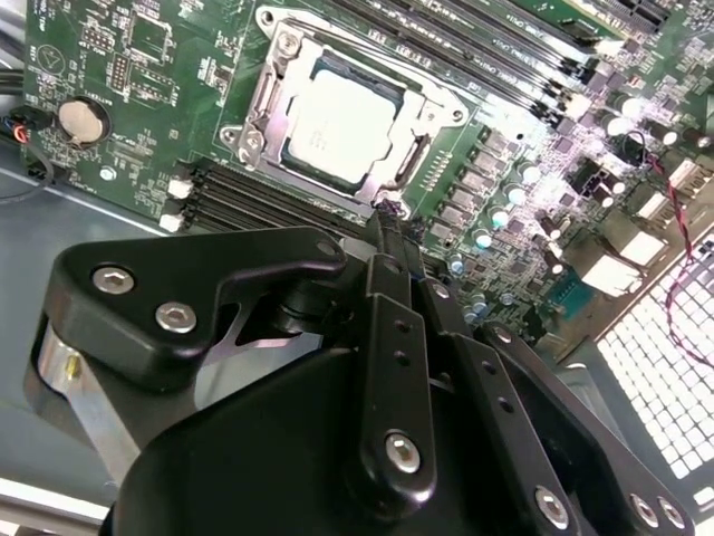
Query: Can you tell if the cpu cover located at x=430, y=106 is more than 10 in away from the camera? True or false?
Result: false
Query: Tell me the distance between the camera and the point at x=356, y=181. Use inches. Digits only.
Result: 8.5
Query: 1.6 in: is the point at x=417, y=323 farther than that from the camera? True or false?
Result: true
